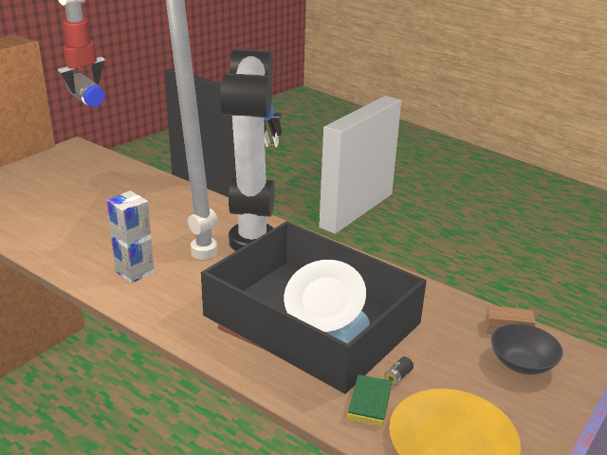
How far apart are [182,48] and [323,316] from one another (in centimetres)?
67.5

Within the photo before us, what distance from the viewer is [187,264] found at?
1821 mm

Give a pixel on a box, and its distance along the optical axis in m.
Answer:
(131, 236), 1.687 m

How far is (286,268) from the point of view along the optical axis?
1813 millimetres

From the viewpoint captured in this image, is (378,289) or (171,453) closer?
(378,289)

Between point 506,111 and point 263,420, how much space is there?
2624 mm

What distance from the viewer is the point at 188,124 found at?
5.527 ft

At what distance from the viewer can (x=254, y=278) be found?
5.723ft

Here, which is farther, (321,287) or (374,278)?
(374,278)

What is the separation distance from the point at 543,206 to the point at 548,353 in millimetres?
2414

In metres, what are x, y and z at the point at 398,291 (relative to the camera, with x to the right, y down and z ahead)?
(0.218, 0.146, 1.633)

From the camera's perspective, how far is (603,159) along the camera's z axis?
3.923 metres

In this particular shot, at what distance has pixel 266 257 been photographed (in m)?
1.757

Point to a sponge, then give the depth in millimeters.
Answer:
(370, 400), 1388 millimeters

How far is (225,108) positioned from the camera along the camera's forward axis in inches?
63.95

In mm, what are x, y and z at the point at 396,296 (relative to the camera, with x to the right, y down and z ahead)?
(215, 158, 1642)

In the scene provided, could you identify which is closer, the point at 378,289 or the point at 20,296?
the point at 378,289

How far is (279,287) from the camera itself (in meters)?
1.741

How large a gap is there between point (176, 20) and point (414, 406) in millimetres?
965
